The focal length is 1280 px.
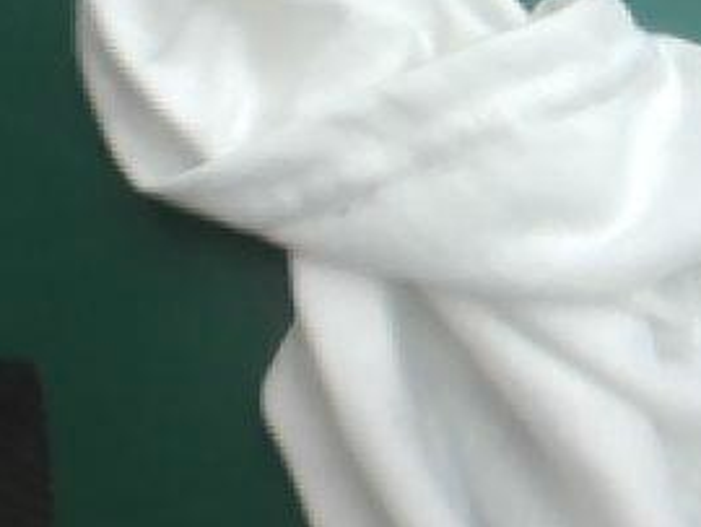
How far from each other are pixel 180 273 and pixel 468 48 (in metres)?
0.082

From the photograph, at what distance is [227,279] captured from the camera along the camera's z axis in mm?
290

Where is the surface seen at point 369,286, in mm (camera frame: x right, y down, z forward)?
(4, 5, 276)

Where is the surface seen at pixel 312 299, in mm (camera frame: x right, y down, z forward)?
(-8, 8, 275)

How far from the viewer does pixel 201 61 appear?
0.922 ft

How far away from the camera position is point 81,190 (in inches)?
11.56

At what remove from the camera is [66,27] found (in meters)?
0.297

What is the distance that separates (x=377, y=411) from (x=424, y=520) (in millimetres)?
23

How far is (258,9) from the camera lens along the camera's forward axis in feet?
0.916

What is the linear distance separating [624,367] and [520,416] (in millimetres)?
24

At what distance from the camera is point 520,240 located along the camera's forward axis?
0.278m

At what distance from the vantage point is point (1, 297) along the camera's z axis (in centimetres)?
29.3

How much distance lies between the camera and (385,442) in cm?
26.5

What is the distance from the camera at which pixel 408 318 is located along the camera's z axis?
279 mm

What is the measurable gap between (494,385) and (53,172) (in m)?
0.110

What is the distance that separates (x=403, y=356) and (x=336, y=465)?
0.026 metres

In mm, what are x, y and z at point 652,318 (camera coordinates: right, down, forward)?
(65, 12, 278)

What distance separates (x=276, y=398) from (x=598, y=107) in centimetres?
9.3
